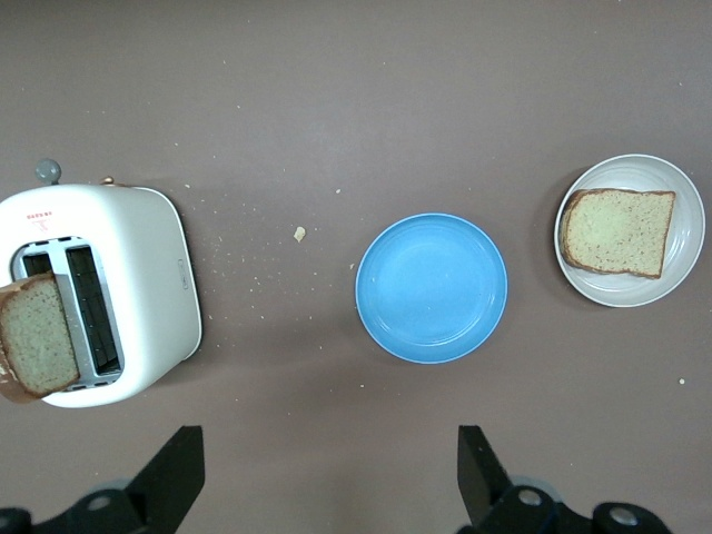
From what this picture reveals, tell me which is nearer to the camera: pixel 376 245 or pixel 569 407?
pixel 376 245

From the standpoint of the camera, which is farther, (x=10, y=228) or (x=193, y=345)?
(x=193, y=345)

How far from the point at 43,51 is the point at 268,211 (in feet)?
1.115

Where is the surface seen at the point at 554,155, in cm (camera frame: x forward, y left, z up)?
(56.6, -25.7, 15.4)

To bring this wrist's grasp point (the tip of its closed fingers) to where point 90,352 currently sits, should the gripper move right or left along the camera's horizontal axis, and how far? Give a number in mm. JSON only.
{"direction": "left", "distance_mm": 259}

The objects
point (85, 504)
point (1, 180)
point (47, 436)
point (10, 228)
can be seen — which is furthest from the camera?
point (47, 436)

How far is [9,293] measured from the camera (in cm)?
36.4

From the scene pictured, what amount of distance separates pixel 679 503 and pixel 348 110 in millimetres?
738

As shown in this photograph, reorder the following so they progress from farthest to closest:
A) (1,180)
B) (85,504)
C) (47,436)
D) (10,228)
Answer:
1. (47,436)
2. (1,180)
3. (10,228)
4. (85,504)

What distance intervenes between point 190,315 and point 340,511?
0.358m

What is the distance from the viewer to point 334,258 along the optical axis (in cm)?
57.8

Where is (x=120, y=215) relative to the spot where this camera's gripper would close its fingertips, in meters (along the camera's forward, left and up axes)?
(0.259, 0.226, 0.118)

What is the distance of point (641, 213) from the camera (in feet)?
1.823

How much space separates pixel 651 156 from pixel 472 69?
0.265 metres

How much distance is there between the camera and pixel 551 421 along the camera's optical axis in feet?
2.014

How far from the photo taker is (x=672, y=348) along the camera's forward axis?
1.979 feet

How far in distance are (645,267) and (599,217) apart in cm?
9.4

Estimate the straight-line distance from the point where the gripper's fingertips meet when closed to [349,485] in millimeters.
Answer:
519

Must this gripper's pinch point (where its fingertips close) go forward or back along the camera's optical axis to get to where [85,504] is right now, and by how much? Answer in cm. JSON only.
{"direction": "back", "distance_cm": 6.2}

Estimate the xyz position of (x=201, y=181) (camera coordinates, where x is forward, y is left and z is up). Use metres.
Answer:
(0.561, 0.206, 0.117)

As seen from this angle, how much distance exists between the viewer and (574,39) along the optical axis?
547 mm

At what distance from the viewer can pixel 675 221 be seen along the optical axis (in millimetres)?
565

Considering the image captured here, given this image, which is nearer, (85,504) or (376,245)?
(85,504)

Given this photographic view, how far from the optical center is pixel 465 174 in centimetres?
56.7

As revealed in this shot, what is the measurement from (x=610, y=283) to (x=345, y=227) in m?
0.366

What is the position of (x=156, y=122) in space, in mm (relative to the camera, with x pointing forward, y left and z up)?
(550, 261, 191)

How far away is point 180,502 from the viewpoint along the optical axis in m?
0.131
